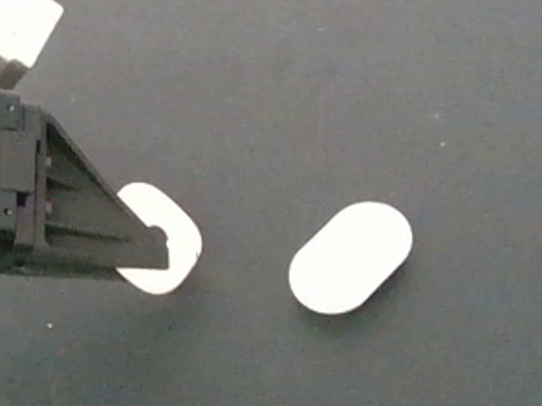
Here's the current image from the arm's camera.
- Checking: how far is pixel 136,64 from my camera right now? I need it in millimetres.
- 558 mm
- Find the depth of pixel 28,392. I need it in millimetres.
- 377 mm
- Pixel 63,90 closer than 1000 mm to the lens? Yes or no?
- yes
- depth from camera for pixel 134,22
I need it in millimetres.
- 598 mm
